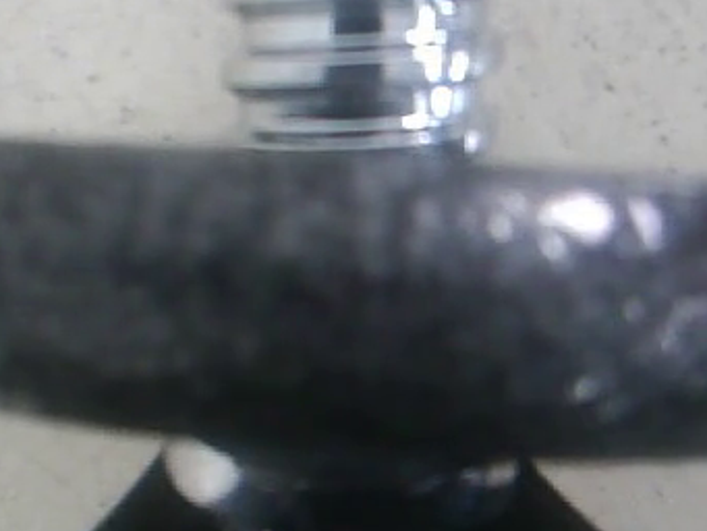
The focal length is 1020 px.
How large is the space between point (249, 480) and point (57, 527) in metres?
0.068

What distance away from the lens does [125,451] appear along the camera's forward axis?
15.2 cm

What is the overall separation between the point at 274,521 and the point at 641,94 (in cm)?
7.6

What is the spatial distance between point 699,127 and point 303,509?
77 millimetres

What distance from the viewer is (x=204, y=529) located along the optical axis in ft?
0.334

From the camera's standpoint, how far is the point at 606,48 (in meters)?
0.136

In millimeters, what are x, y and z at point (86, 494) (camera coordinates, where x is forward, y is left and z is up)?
(153, 40, -35)

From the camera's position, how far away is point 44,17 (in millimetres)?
136

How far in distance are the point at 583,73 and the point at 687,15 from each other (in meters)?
0.015

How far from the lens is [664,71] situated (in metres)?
0.137

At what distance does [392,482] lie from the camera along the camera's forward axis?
98 millimetres

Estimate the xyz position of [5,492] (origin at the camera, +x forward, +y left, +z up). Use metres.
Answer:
(0.153, 0.053, -0.034)

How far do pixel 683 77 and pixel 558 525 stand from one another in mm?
65

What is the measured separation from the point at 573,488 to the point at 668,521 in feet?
0.048

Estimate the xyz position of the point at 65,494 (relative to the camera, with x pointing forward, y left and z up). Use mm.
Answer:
(153, 44, -35)

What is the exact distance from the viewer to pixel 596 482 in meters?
0.149

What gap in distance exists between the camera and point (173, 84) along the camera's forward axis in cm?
13.7

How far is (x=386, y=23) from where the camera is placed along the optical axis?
0.102 metres
